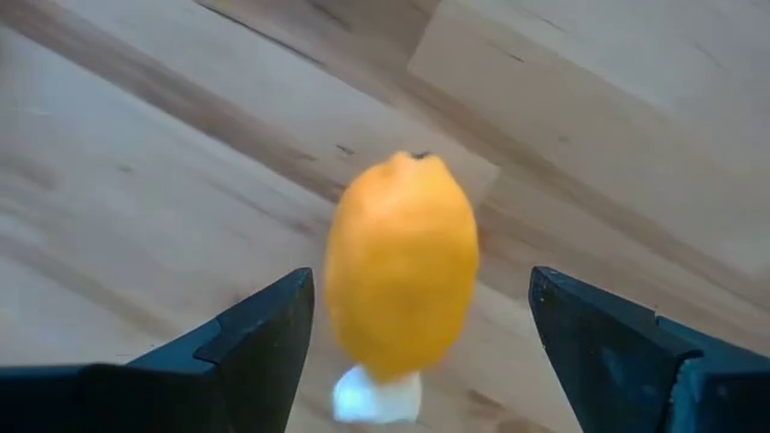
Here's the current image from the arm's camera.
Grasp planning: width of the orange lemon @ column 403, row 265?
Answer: 47 mm
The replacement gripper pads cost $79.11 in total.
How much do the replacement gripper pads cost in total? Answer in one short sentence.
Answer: The replacement gripper pads cost $79.11 in total.
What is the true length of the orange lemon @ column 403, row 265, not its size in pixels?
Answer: 70 mm
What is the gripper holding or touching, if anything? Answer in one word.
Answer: Nothing
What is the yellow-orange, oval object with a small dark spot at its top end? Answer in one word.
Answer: Lemon
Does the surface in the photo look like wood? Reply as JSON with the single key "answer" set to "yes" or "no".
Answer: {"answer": "yes"}
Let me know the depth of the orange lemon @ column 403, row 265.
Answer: 110 mm
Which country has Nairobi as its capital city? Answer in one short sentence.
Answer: Nairobi is the capital of Kenya.
